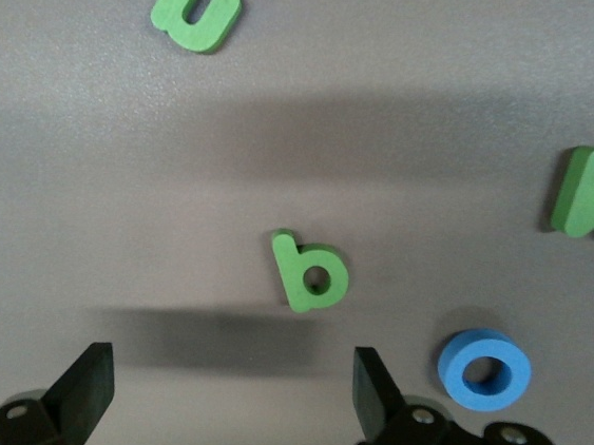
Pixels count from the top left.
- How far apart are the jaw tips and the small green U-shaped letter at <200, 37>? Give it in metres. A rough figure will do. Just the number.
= 0.12
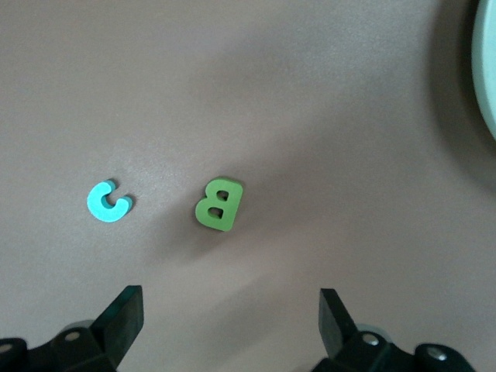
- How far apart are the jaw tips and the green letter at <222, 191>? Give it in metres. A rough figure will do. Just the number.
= 0.07
